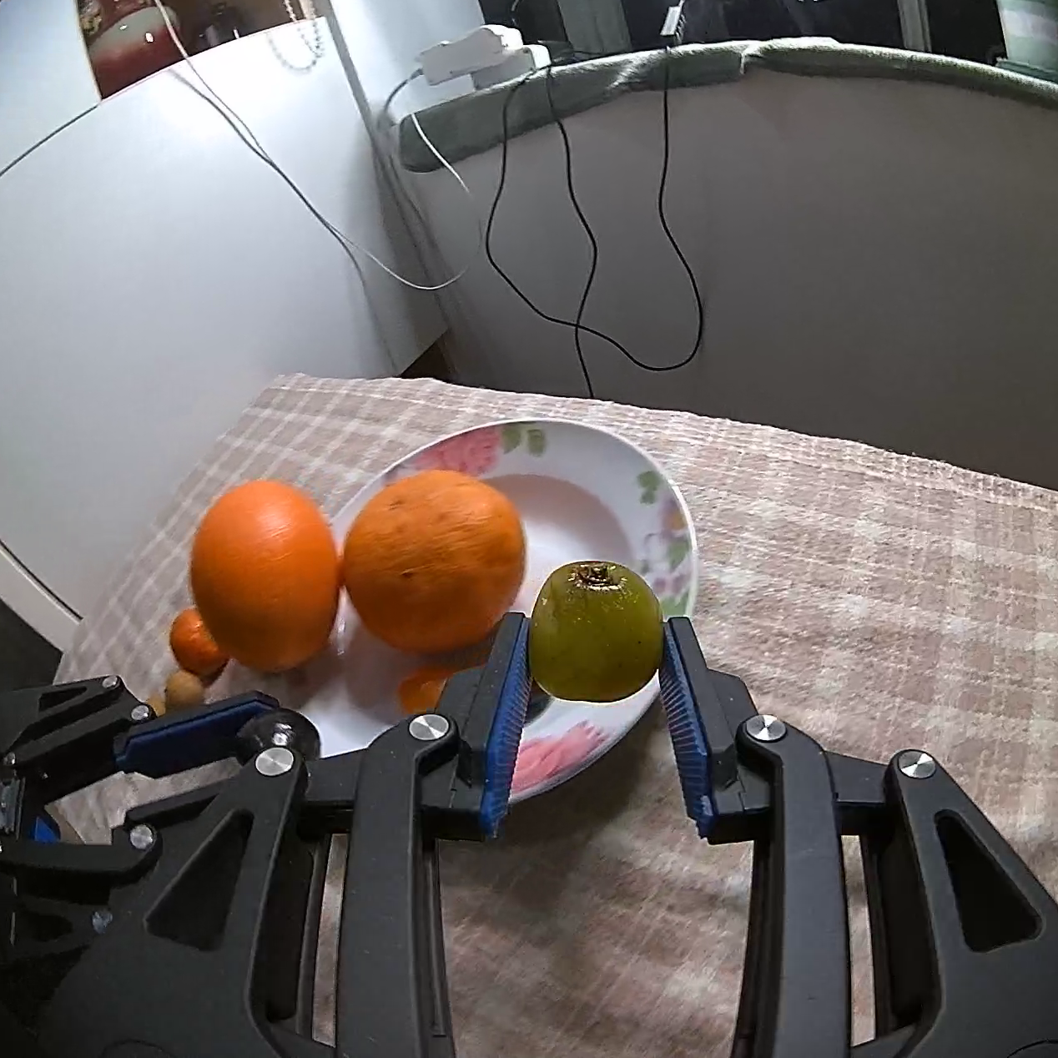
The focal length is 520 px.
Q1. From this photo, how wide is the green fruit at column 596, row 631? Reply in plain English.
A1. The green fruit at column 596, row 631 is approximately 1.2 in in width.

Q2. Checking: how far is the green fruit at column 596, row 631 from my camera right now? Reply in plain English.
A2. Looking through the camera, the green fruit at column 596, row 631 is about 4.2 in away.

